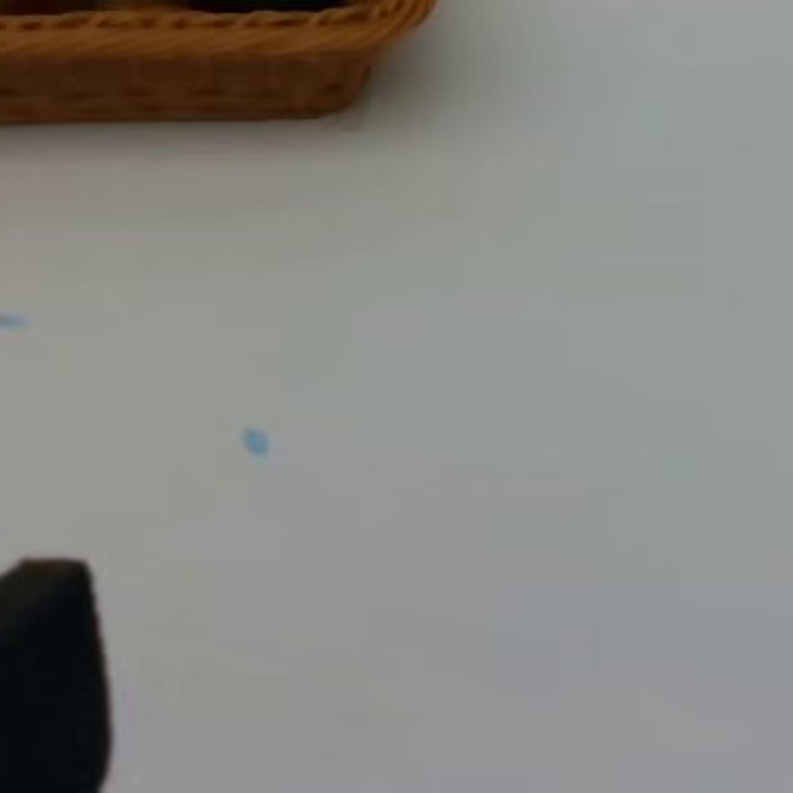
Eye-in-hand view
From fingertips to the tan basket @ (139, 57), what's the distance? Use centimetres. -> 40.8 centimetres
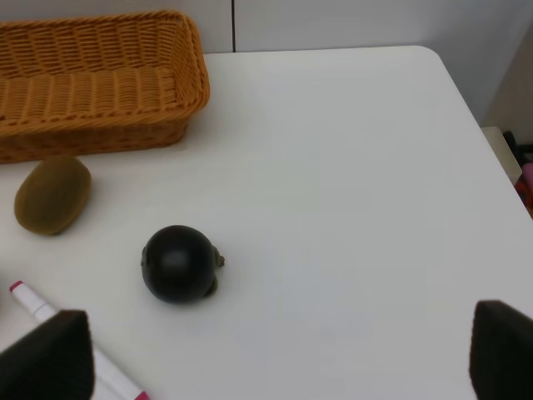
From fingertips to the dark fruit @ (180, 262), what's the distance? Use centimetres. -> 27.6 centimetres
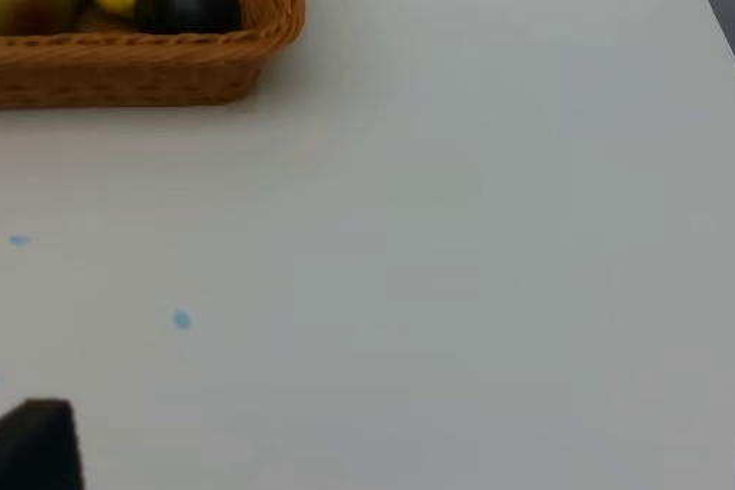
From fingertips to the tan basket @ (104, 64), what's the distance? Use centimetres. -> 40.8 centimetres
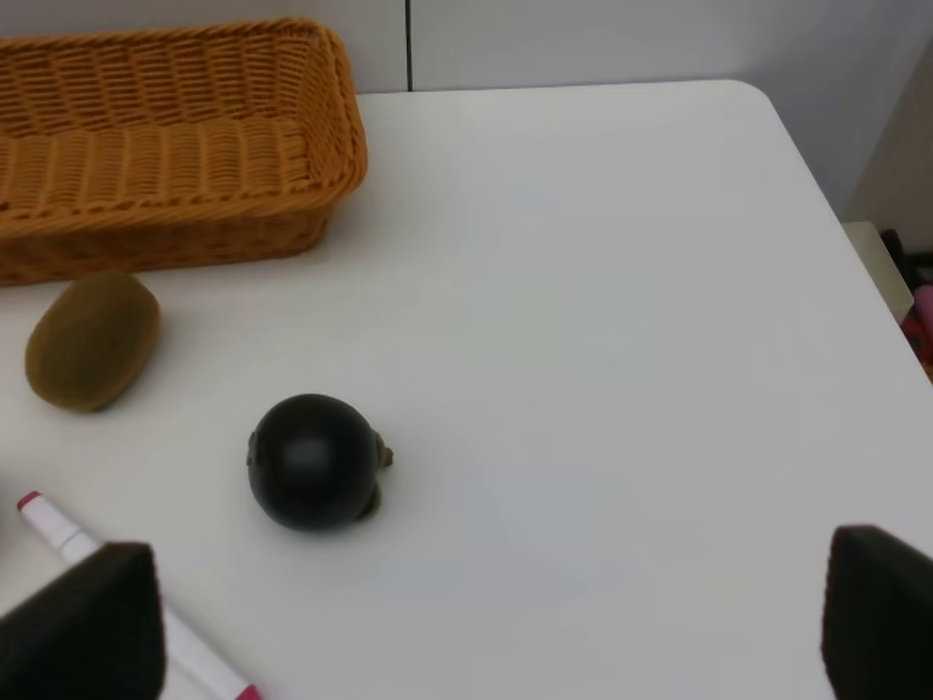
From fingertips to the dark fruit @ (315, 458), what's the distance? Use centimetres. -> 27.6 centimetres
